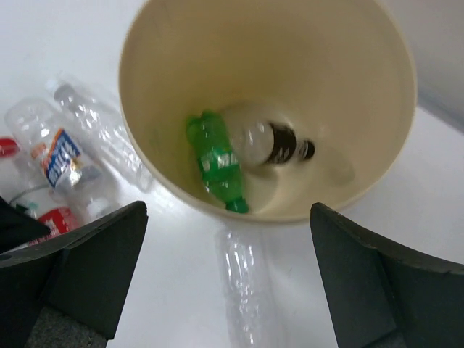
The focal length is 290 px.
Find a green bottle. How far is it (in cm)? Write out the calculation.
Location: (217, 165)
Endpoints: (199, 171), (236, 158)
Apparent size = √((236 − 199)² + (171 − 158)²) = 39 px
Actual size ≈ 5.3 cm
Distance from the camera = focal length × actual size / apparent size = 290 × 5.3 / 39 = 39.4 cm
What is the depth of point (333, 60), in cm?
31.1
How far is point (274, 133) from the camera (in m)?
0.377
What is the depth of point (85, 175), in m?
0.394
